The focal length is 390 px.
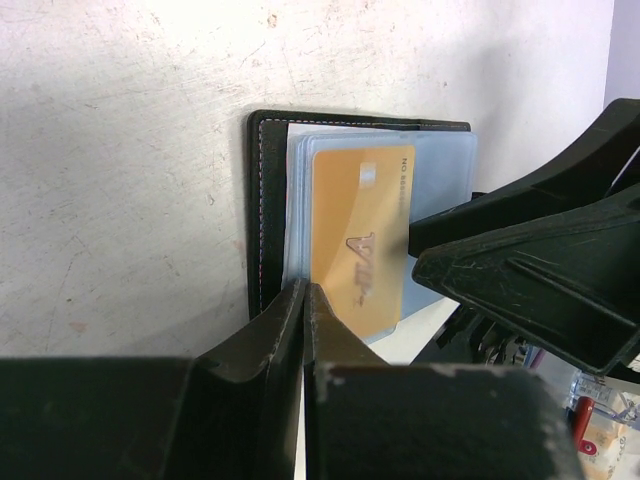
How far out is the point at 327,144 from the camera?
139 millimetres

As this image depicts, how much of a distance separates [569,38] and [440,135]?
254mm

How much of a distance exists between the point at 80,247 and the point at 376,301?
0.394ft

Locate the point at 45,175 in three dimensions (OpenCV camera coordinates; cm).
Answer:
(-6.4, -1.6, 9.2)

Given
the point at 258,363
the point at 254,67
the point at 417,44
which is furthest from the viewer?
the point at 417,44

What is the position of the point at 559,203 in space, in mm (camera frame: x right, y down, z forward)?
(110, -19, 177)

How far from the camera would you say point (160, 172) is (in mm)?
111

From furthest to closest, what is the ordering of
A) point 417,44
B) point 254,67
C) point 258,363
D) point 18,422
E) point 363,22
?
point 417,44
point 363,22
point 254,67
point 258,363
point 18,422

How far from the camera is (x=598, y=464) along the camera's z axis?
0.699 m

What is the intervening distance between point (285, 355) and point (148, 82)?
3.15 inches

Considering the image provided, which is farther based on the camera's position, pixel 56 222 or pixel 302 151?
pixel 302 151

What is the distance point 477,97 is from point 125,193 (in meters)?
0.213

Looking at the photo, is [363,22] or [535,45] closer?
[363,22]

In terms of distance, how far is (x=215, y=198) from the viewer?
0.125 m

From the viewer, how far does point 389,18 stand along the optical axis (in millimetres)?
168

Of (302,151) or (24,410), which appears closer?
(24,410)

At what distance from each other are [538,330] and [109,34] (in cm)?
17.3

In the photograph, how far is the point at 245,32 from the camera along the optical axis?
0.121m

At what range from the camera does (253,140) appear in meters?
0.125

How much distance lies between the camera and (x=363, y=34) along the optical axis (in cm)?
15.8

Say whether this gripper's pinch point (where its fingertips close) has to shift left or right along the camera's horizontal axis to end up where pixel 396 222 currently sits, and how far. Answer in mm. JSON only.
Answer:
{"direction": "right", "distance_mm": 40}

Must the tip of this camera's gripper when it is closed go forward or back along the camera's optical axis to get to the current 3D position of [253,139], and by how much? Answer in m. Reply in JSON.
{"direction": "back", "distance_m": 0.025}

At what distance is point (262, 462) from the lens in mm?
65

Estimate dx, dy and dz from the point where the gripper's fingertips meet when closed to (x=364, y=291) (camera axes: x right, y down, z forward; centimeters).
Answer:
(2.5, 0.3, 2.2)

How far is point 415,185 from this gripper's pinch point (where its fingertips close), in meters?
0.075

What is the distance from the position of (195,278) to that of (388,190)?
86mm

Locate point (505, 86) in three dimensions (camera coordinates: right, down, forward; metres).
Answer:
(0.126, -0.106, 0.262)
